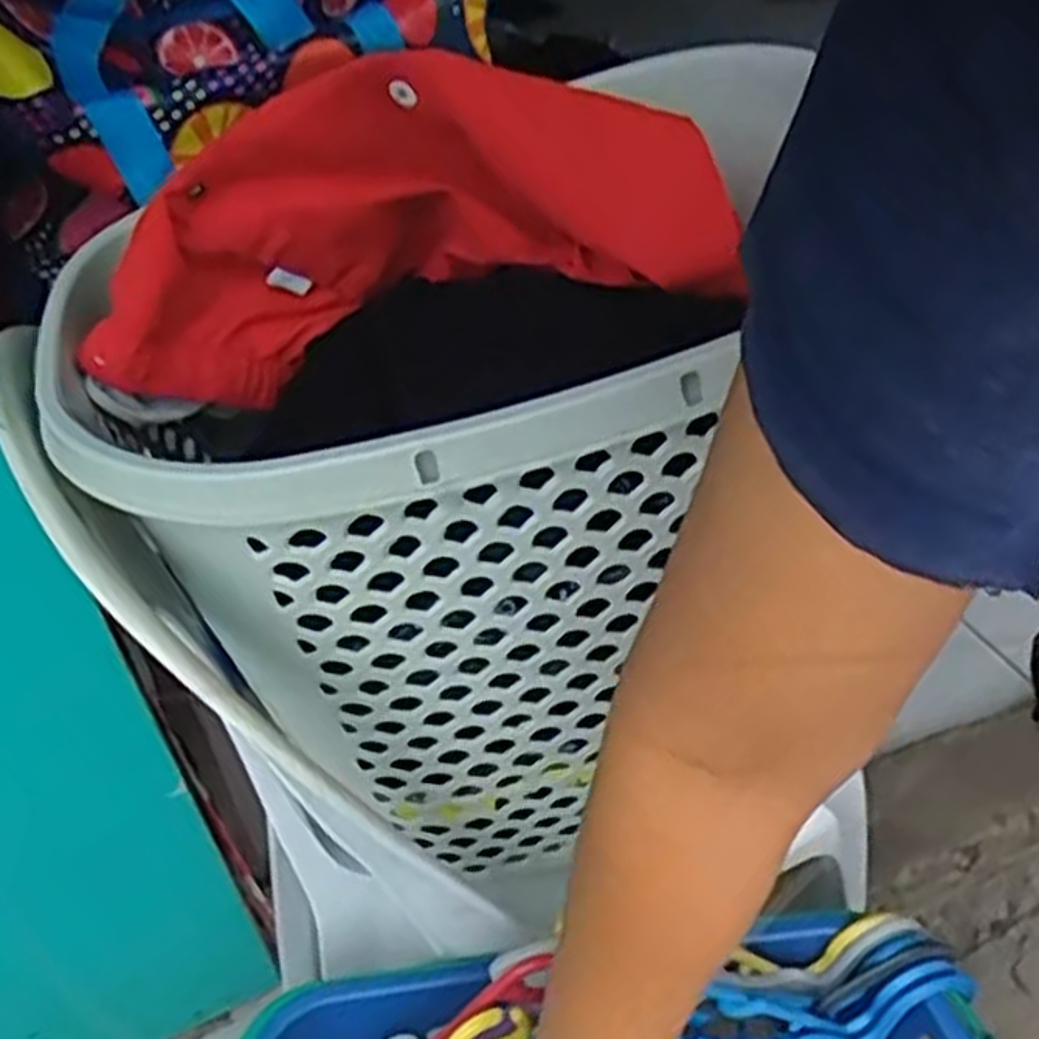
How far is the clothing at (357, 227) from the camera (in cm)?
57.3
